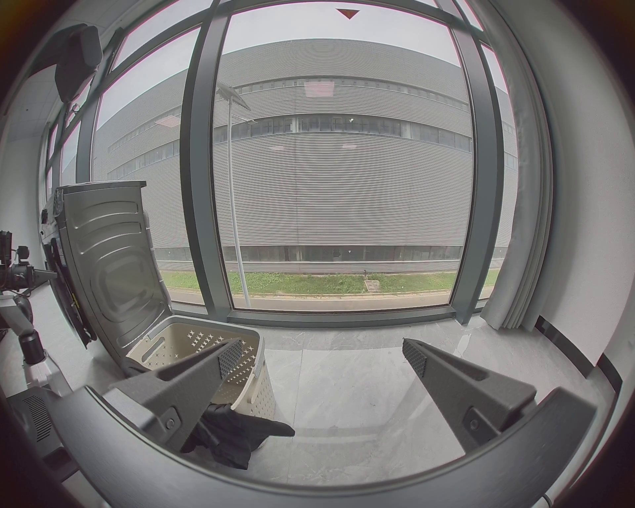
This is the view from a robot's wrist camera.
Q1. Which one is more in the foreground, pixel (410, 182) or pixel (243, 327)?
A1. Pixel (243, 327).

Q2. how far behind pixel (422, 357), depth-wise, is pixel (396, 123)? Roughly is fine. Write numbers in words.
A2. Five hundred sixty-three millimetres.

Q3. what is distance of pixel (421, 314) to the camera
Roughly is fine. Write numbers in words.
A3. Nine hundred one millimetres.

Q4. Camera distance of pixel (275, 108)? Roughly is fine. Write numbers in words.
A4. Six hundred twenty millimetres.

